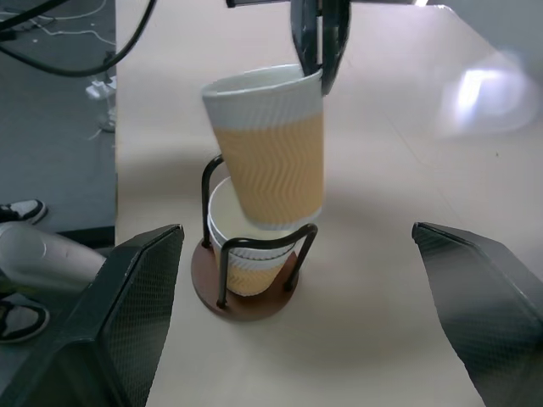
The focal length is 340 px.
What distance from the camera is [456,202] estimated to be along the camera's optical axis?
0.425 m

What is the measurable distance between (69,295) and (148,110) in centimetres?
27.8

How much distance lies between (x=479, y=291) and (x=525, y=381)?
0.018 m

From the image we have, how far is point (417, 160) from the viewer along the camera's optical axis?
0.462 m

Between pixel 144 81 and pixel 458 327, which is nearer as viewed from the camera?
pixel 458 327

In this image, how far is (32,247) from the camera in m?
0.422

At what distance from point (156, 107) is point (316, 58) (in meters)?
0.339

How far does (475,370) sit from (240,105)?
0.138 metres

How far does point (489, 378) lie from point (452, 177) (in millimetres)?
439

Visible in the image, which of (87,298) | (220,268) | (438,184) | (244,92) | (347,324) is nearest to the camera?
(87,298)

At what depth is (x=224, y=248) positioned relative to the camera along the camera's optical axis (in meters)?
0.225

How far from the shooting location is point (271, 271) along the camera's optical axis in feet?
0.876

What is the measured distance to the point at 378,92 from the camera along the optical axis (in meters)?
0.549

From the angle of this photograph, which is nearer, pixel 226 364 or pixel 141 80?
pixel 226 364

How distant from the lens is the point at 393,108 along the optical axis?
1.727 feet

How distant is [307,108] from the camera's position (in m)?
0.171

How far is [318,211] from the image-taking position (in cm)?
21.6

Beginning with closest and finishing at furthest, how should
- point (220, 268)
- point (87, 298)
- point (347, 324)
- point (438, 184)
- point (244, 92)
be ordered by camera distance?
point (87, 298), point (244, 92), point (220, 268), point (347, 324), point (438, 184)

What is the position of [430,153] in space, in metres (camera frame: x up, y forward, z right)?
(0.071, 0.474, 0.229)

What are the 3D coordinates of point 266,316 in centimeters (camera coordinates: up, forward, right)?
(-10.3, 30.5, -0.2)

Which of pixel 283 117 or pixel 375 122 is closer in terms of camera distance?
pixel 283 117

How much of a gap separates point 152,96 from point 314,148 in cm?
36.8

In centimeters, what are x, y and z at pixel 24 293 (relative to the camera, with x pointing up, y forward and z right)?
(-11.3, 41.5, -30.9)
